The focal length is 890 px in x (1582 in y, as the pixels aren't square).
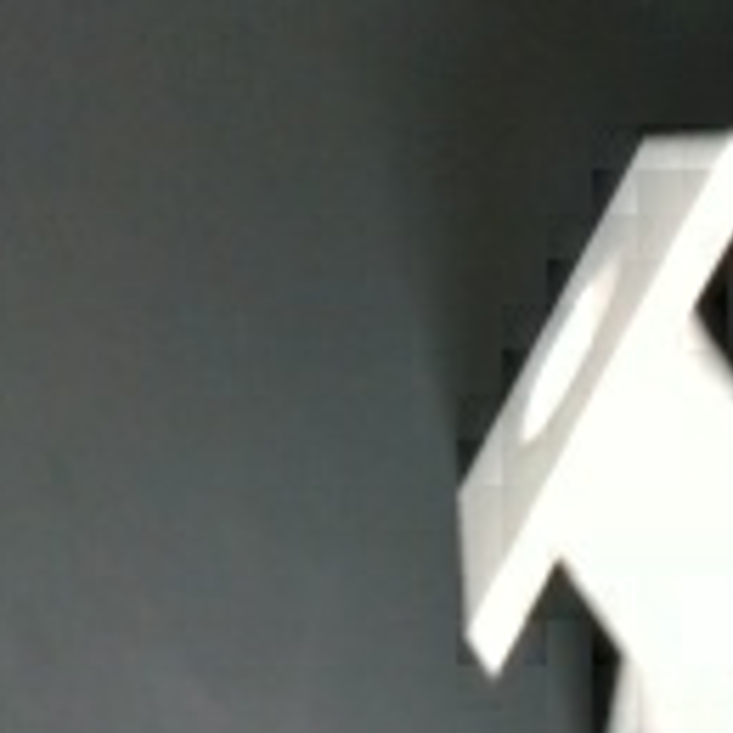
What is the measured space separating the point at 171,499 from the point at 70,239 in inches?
1.32

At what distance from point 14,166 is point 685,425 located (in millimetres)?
118

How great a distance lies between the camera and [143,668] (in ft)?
0.598

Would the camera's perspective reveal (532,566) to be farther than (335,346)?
No

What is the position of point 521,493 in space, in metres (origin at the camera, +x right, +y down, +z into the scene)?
(0.024, 0.011, 0.138)

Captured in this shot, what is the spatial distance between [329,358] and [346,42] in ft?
0.113

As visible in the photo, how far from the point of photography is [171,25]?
162 millimetres

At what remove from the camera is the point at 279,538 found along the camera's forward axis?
0.594 ft

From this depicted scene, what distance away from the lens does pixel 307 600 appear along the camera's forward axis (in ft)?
0.604

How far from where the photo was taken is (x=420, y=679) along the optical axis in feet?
0.625

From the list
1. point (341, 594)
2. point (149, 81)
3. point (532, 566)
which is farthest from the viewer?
point (341, 594)

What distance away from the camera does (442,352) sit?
0.586 ft

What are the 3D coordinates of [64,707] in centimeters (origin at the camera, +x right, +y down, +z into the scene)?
(-6.0, 3.8, 18.1)

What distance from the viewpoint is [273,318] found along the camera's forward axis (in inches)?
6.82

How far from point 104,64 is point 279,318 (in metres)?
0.040

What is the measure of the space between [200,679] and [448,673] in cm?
5.2

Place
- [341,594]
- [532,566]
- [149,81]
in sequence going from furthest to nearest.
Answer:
1. [341,594]
2. [149,81]
3. [532,566]

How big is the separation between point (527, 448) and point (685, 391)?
26mm

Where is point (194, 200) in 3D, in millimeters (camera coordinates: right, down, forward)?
(-32, -17, 167)

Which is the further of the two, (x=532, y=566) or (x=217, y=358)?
(x=217, y=358)

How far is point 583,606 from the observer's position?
0.192 m

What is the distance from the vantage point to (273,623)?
18.4 cm

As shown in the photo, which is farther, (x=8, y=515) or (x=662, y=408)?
(x=8, y=515)
